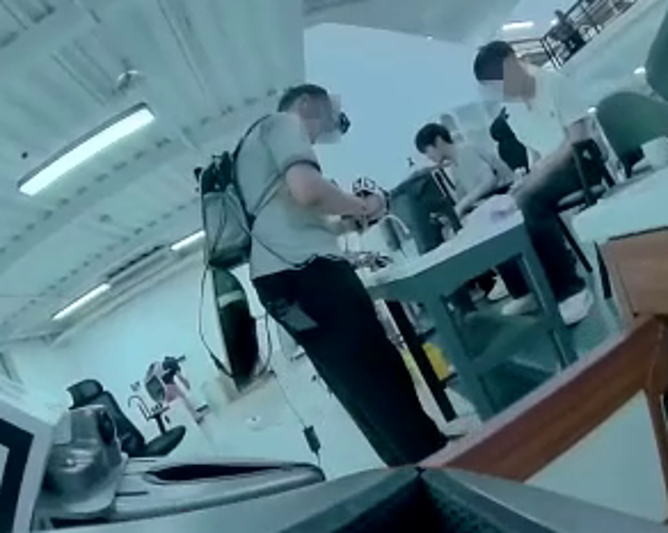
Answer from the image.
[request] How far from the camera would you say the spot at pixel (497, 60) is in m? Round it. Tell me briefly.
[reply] Close to 1.3 metres.
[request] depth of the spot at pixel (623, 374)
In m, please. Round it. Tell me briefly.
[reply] It's roughly 0.2 metres from the lens.
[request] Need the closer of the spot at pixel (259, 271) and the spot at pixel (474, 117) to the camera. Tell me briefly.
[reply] The closer one is the spot at pixel (259, 271).
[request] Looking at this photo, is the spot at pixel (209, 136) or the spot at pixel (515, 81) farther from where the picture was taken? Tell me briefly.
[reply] That's the spot at pixel (209, 136).
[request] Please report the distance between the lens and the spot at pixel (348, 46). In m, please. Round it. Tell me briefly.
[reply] Around 3.6 metres.
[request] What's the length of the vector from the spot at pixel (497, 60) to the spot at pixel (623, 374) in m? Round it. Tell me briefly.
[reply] ~1.6 metres
